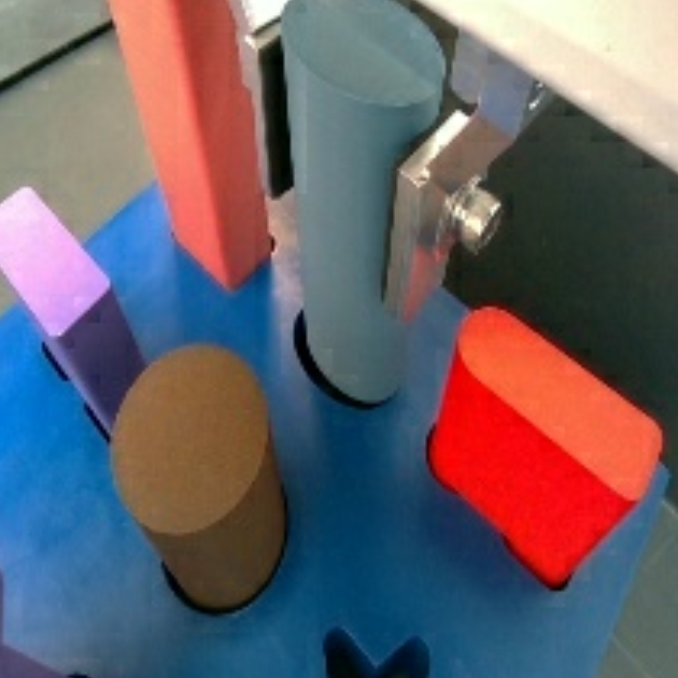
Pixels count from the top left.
<question>How far away does the spot at (276,221) sit from the point where this was shot?</question>
<answer>22.9 centimetres</answer>
<question>Which one is closer up, the spot at (518,569) or the spot at (214,347)?</question>
<answer>the spot at (214,347)</answer>
<question>Please verify whether the lens is less than 14 centimetres from the spot at (489,188). True or false?</question>
<answer>false</answer>
<question>distance camera the spot at (185,353)</question>
<answer>13.6 centimetres</answer>
<question>What's the straight distance from the spot at (214,347) over to the spot at (276,221)?</question>
<answer>10.1 centimetres</answer>
<question>Depth-wise, how much farther is the spot at (621,298) than the spot at (608,79)?</question>
<answer>14.5 centimetres</answer>
